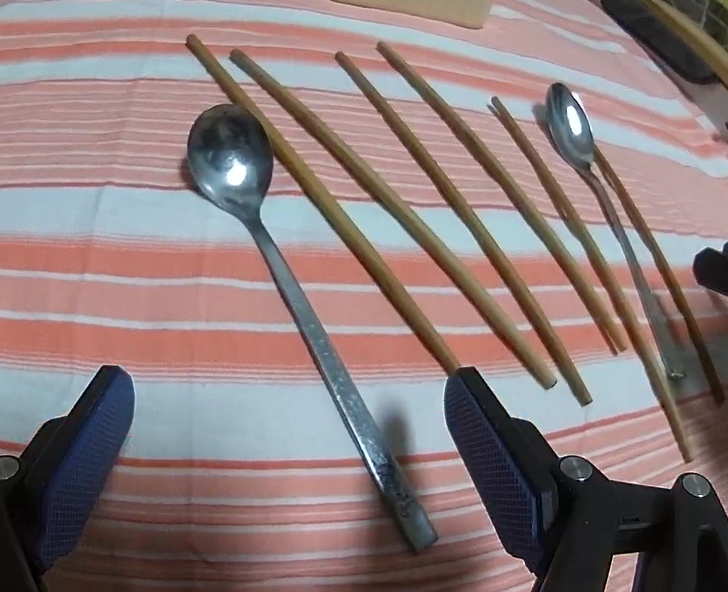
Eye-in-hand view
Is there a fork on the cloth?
No, there's no fork.
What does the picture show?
Two metal spoons and several wooden chopsticks lie on a red, pink and white striped cloth, with the gripper's dark fingers in the foreground.
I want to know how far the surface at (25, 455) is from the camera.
~6.9 cm.
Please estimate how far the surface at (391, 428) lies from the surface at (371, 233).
~7.9 cm.
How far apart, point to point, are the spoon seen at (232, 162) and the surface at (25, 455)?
~12.9 cm.
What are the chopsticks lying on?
The chopsticks are lying on a striped cloth.
